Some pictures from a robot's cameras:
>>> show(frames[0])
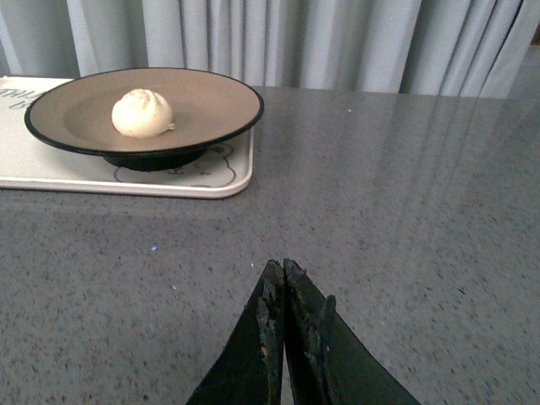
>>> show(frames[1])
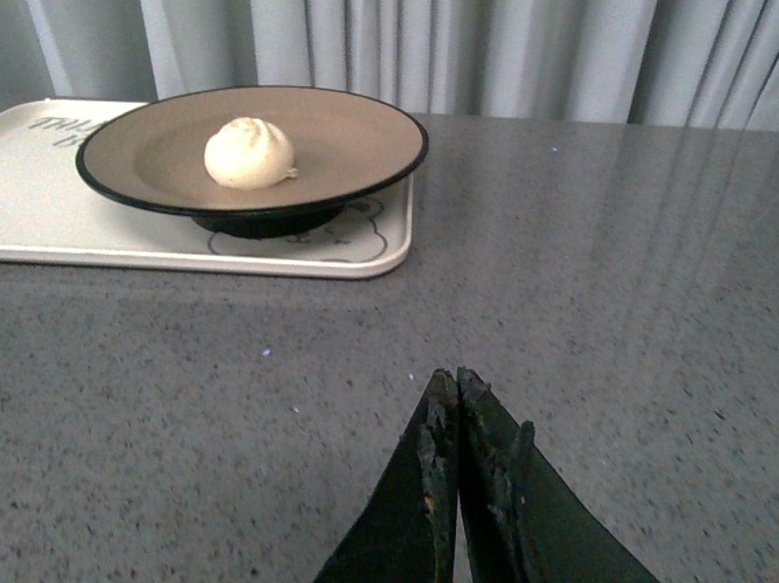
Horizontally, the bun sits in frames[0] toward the left.
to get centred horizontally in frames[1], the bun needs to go right.
